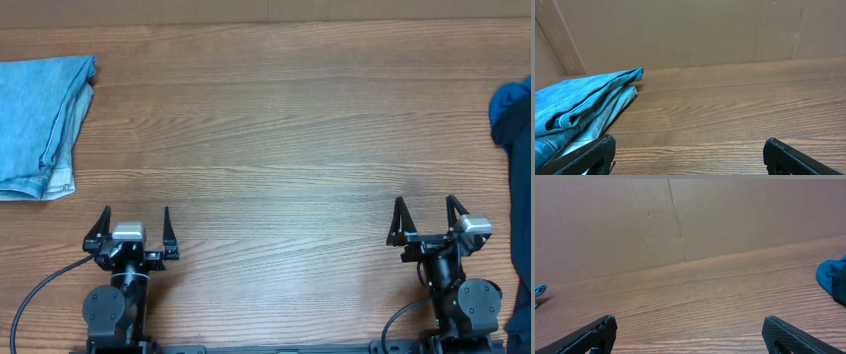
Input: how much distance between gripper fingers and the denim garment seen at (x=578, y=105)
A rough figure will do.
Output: 27 cm
